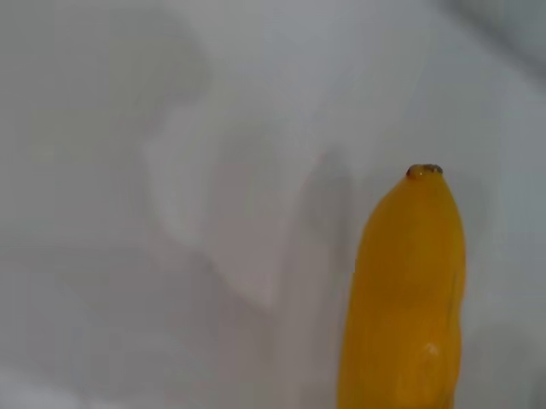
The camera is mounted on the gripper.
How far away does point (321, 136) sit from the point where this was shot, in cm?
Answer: Looks like 27 centimetres.
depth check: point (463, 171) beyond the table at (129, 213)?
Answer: Yes
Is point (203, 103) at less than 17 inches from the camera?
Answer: Yes
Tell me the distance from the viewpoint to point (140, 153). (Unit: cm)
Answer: 22 centimetres from the camera.
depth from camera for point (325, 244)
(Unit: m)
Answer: The camera is 0.27 metres from point (325, 244).
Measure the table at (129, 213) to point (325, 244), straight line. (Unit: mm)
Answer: ~102 millimetres
